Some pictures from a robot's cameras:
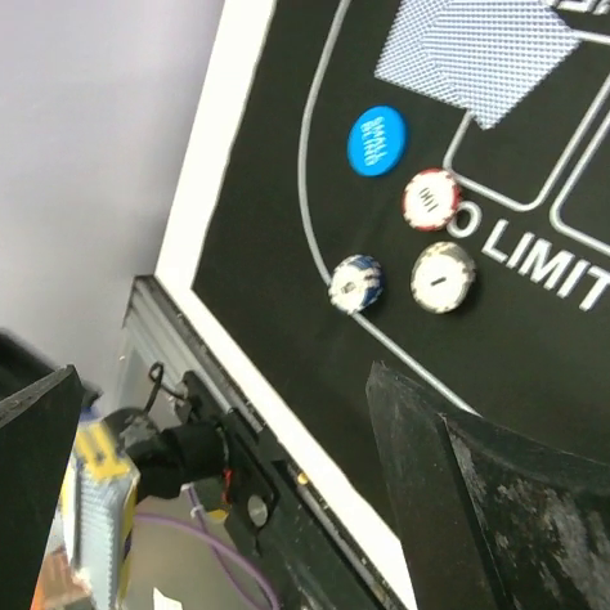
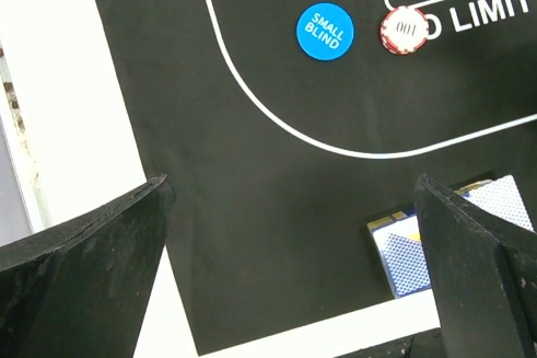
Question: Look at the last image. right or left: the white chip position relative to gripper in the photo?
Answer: right

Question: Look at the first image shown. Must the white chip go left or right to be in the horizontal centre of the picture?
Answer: left

